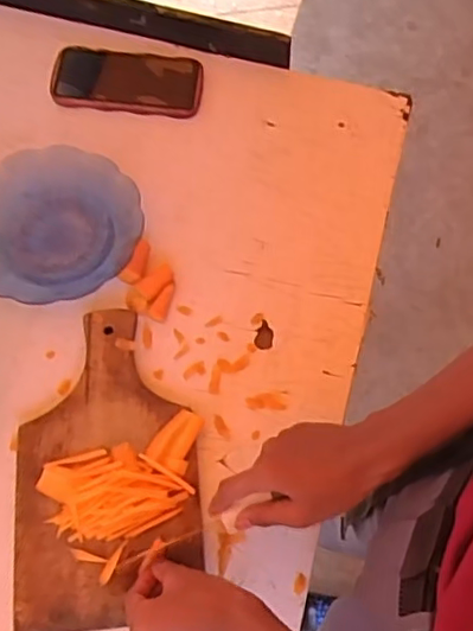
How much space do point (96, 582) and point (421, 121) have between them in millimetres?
1452

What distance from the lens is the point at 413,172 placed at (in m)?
1.624

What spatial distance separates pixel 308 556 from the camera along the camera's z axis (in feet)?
1.972

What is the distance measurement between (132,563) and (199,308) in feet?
0.846

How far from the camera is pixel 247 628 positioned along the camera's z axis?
453mm

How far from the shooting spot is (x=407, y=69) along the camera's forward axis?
1.768 metres

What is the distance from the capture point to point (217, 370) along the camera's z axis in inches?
26.61

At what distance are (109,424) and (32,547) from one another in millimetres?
126

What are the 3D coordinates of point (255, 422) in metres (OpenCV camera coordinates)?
(0.019, 0.105, 0.653)

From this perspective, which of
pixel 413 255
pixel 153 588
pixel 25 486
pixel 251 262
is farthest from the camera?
pixel 413 255

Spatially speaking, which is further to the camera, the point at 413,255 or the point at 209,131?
the point at 413,255

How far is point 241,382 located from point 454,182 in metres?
1.131

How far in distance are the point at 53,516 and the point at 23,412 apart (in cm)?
11.6

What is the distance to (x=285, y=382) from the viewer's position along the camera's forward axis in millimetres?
671

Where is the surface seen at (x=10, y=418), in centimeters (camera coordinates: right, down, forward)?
(-21.7, 10.0, 66.9)

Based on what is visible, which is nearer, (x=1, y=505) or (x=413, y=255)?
(x=1, y=505)

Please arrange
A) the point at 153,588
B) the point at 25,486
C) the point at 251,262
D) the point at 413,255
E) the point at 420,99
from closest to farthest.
1. the point at 153,588
2. the point at 25,486
3. the point at 251,262
4. the point at 413,255
5. the point at 420,99

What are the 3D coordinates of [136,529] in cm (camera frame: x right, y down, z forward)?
(-8.8, 19.0, 59.9)

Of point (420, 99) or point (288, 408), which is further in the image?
point (420, 99)

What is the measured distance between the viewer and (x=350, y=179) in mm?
768

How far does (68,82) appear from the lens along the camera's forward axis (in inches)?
31.84

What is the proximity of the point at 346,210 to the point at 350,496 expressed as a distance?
36.5 cm

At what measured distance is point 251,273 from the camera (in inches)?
28.29
